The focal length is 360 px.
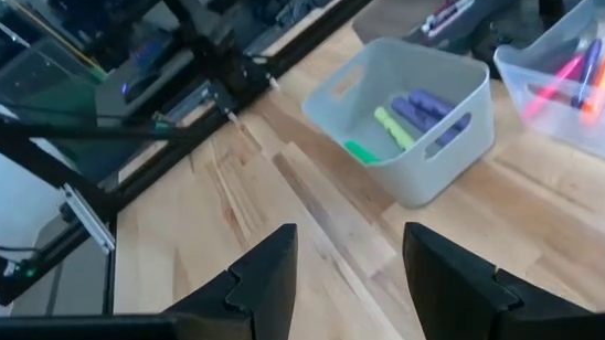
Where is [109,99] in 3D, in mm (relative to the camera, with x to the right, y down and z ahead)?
(-608, -221, 1155)

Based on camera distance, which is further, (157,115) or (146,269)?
(157,115)

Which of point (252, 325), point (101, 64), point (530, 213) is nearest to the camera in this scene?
point (252, 325)

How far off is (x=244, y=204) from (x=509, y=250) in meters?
0.349

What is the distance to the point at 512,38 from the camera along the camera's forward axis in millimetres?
395

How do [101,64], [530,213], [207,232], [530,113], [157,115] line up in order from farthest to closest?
[101,64] > [157,115] > [207,232] > [530,113] > [530,213]

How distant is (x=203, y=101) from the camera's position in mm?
865

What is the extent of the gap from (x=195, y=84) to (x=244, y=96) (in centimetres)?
37.2

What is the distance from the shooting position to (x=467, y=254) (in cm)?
7.9

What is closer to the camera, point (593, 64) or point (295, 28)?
point (593, 64)

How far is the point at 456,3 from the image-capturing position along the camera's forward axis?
0.540 m

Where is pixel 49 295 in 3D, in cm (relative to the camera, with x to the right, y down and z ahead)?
(-46.7, 23.1, 67.0)

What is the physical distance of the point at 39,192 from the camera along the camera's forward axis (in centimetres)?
334.1

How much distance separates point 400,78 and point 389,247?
236mm

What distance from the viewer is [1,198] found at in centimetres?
319.5

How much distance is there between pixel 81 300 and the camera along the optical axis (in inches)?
23.48

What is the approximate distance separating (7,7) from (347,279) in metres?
3.574

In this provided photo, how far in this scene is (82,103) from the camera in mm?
2471

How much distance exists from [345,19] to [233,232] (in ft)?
1.655

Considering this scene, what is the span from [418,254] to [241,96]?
0.678m

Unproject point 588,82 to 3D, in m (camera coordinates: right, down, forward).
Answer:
(0.272, -0.084, 0.325)

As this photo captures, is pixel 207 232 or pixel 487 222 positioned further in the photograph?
pixel 207 232

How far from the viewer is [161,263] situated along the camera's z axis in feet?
1.768
